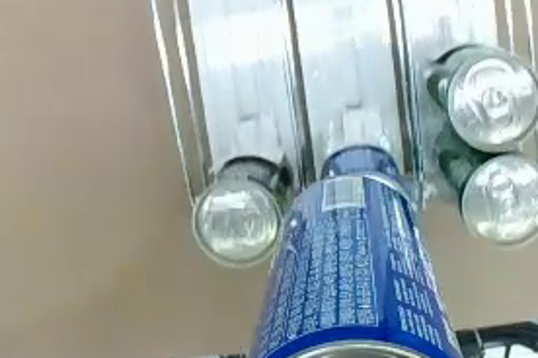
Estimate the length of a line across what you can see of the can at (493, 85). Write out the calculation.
Actual size ≈ 5.0 cm
Opposite edges: (453, 127), (519, 60)
Size in pixels = √((519 − 453)² + (127 − 60)²) = 94 px
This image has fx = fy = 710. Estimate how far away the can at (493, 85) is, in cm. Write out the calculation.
Distance = focal length × actual size / size in pixels = 710 × 5.0 / 94 = 37.8 cm
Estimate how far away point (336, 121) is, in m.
0.498
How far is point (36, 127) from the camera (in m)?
0.518
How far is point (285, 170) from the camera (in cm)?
47.5
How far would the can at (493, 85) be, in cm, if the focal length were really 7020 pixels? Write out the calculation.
Distance = focal length × actual size / size in pixels = 7020 × 5.0 / 94 = 373.4 cm
